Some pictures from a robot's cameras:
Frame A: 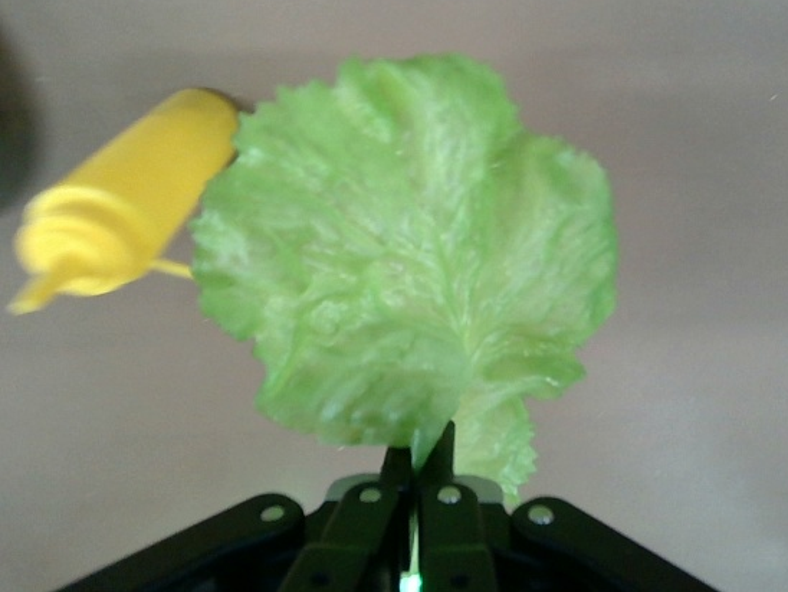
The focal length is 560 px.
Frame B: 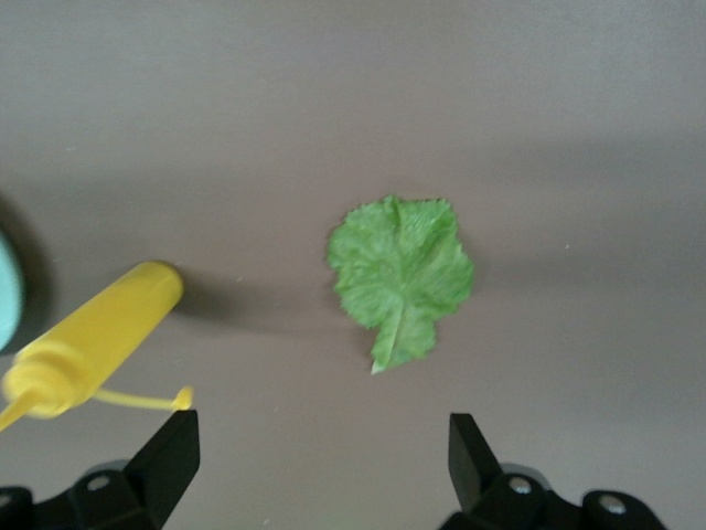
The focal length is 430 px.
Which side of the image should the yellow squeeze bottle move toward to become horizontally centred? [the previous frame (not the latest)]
Right
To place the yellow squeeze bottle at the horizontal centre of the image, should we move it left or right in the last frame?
Right
